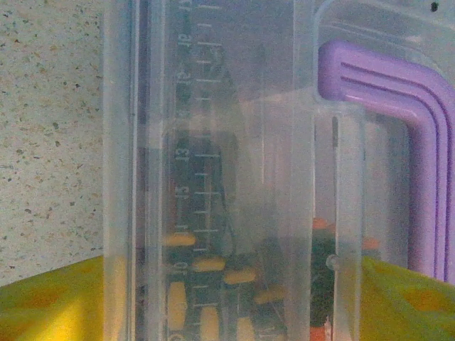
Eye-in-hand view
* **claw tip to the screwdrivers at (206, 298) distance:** 0.015 m
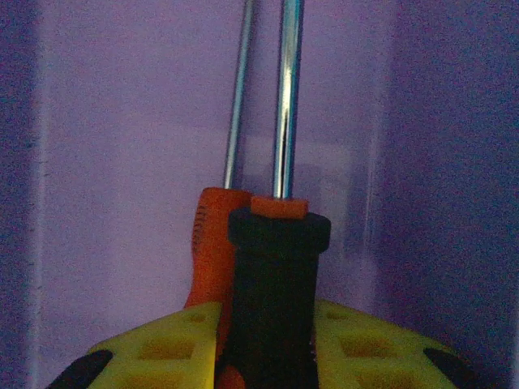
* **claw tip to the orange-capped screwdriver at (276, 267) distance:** 0.031 m
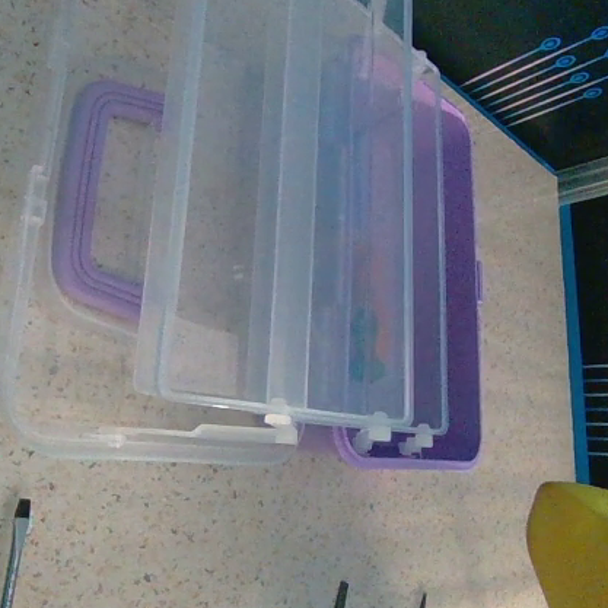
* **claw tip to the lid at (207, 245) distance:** 0.257 m
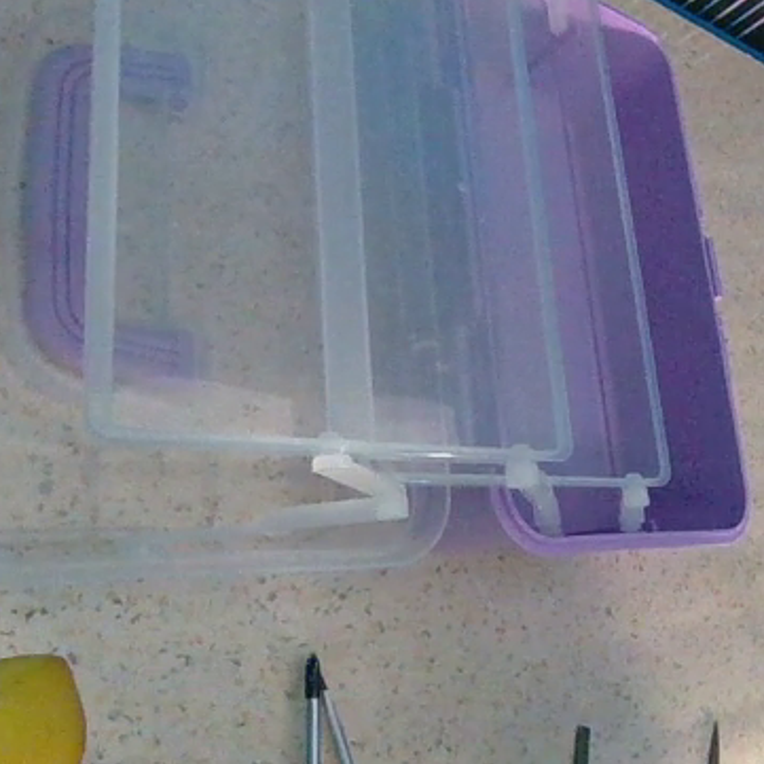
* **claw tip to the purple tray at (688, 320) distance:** 0.337 m
